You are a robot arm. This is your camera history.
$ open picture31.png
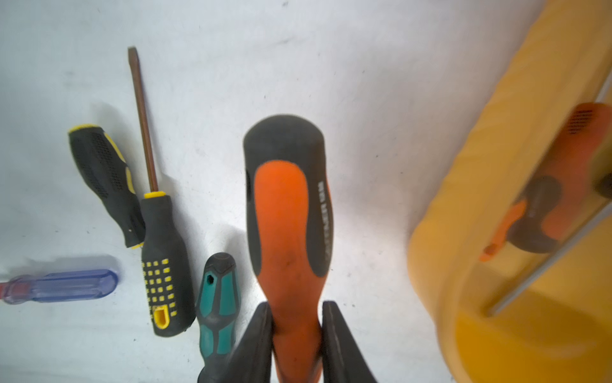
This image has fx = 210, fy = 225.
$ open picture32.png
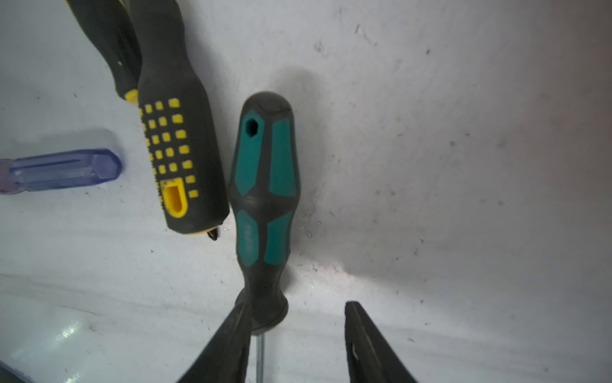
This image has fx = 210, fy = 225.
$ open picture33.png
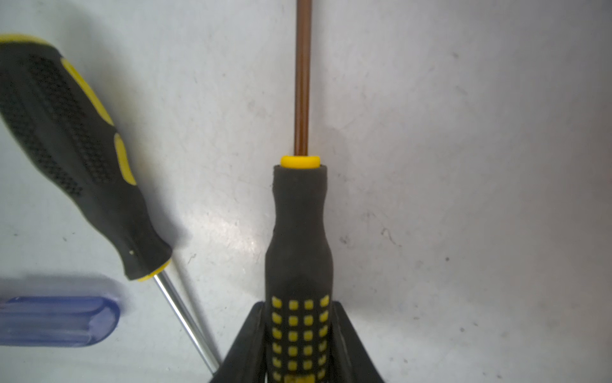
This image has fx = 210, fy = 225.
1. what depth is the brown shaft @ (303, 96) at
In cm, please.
About 7.4cm.
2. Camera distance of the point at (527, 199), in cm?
About 8.1cm.
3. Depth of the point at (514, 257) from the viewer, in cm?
About 8.7cm.
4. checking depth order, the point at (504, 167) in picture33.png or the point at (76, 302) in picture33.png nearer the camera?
The point at (504, 167) in picture33.png.
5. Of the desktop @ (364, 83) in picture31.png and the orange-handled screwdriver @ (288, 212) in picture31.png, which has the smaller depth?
The orange-handled screwdriver.
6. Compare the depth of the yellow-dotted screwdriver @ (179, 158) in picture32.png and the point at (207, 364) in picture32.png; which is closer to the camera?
The point at (207, 364) in picture32.png.
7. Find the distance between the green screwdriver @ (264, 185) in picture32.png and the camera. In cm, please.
About 7.8cm.
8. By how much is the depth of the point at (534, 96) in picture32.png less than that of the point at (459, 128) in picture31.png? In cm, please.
6.4cm.
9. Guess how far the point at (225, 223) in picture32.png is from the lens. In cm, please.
About 11.7cm.
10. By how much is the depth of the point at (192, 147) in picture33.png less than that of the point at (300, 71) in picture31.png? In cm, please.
5.8cm.
